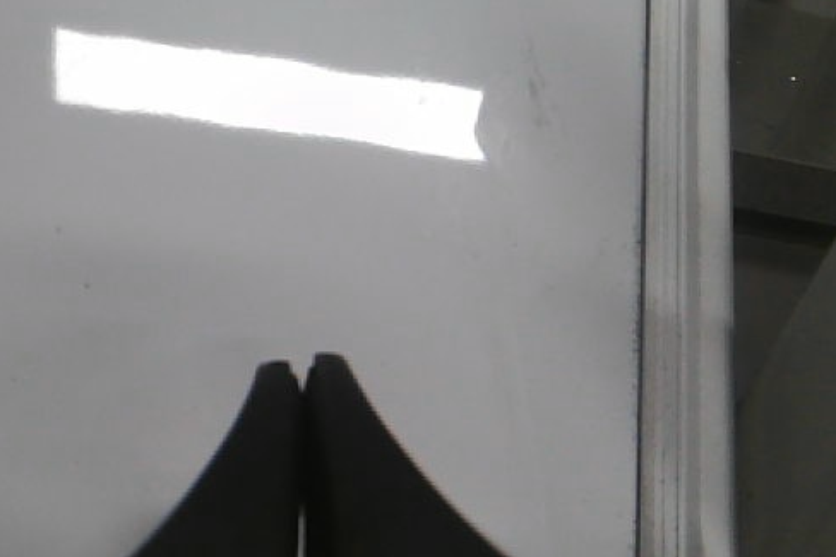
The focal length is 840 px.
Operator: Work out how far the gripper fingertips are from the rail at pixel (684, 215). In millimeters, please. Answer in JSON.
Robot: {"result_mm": 111}
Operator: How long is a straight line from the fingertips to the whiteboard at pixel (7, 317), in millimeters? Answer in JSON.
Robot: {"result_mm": 73}
